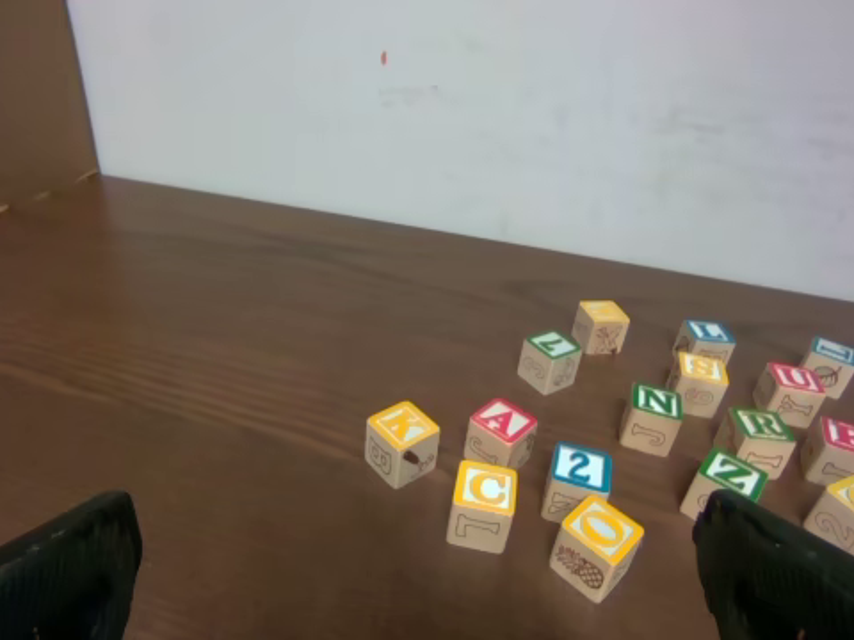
Prompt: If this photo were rotated 180 degrees, which would then sit nearer the top edge, the block seen at (600,534) or the yellow-faced cube seen at (600,328)?
Response: the block

Prompt: Which direction, right or left, do you sweep the block seen at (600,534) to get it farther from the gripper, as the camera sees it?
Response: right

Prompt: Would the yellow-faced cube seen at (600,328) be in the half of this photo touching the neighbouring image if the neighbour went on the left?
Response: no

Prompt: If the right side of the image is trimmed away right up to the gripper, is the block seen at (600,534) removed?
Response: yes

Prompt: Does a band rising from the image's bottom edge touch the block seen at (600,534) before it touches the yellow-faced cube seen at (600,328)?
Response: yes

Prompt: First claim: the yellow-faced cube seen at (600,328) is closer to the camera than the block seen at (600,534). Second claim: the block seen at (600,534) is closer to the camera than the yellow-faced cube seen at (600,328). Which should be rejected, the first claim or the second claim?
Response: the first claim

